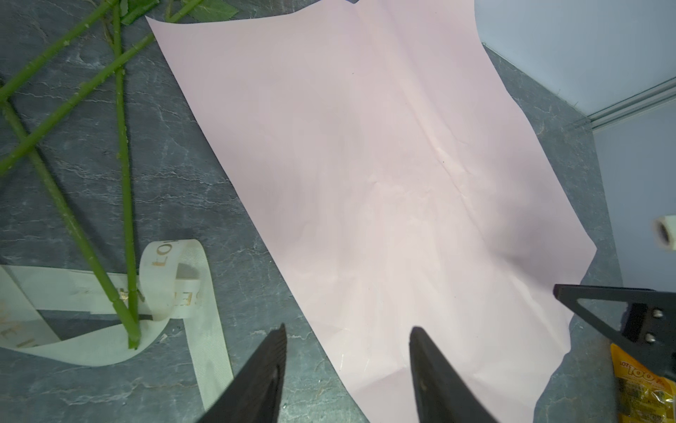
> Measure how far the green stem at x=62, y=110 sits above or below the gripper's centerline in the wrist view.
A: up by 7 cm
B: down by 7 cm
A
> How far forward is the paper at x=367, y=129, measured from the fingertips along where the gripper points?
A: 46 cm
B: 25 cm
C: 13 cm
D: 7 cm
B
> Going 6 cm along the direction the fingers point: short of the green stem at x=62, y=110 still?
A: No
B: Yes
B
